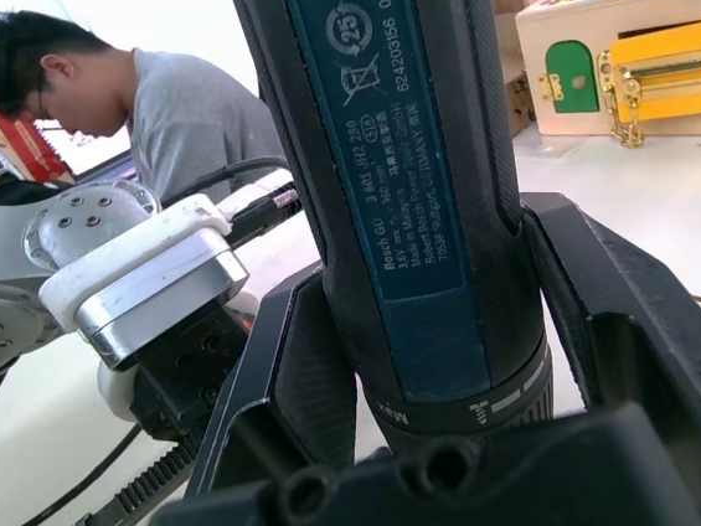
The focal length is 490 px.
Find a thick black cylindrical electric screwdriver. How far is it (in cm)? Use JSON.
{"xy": [370, 29], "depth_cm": 5.9}
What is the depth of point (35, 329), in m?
0.235
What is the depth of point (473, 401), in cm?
7.8
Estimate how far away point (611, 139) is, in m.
0.446
